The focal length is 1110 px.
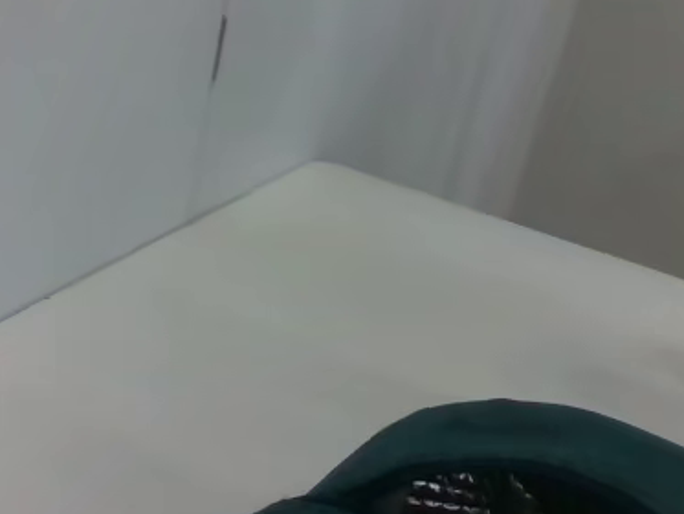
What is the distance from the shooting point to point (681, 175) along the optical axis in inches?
67.89

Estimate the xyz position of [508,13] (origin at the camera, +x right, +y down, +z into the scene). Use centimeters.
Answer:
(19.2, -28.2, 133.5)

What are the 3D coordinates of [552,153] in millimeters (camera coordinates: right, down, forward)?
(328, -162, 1797)

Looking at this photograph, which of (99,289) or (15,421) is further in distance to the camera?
(99,289)

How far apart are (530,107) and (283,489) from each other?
4.072 feet

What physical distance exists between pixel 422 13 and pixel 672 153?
31.28 inches

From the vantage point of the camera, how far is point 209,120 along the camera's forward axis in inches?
28.66

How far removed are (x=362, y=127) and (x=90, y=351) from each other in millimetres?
484

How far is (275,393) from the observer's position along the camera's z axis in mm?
594

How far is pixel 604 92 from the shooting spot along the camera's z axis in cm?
173.8

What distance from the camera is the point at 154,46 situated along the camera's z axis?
2.061ft

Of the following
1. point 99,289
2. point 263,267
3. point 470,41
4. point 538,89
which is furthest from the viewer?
point 538,89

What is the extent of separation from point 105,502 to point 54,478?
1.05 inches

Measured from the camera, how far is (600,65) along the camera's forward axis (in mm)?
1730

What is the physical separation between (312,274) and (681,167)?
1.118 metres

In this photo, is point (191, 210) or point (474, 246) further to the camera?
point (474, 246)

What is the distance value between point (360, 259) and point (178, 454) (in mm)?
290

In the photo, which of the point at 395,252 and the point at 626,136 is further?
the point at 626,136

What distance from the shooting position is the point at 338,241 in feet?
2.638

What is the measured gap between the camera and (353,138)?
3.285 feet

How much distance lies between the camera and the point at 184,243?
736mm

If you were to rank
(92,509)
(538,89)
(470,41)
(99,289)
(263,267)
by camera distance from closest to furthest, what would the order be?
(92,509), (99,289), (263,267), (470,41), (538,89)

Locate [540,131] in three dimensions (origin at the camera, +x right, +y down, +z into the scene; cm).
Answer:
(30.8, -19.7, 179.6)
